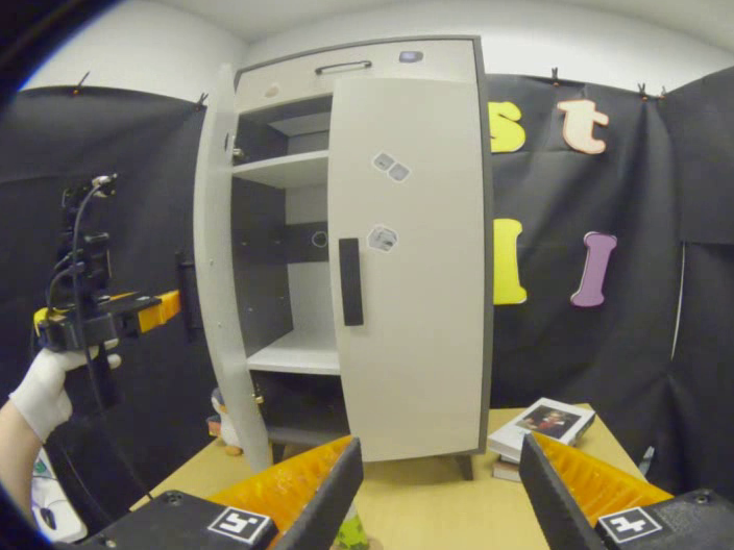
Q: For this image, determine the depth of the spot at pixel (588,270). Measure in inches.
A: 36.5
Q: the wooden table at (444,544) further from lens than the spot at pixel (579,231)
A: no
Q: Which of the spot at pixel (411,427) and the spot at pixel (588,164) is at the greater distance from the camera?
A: spot at pixel (588,164)
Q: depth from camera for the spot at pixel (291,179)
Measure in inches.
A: 29.5
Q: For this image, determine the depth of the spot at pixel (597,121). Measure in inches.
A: 33.9
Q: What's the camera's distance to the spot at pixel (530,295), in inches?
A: 38.9
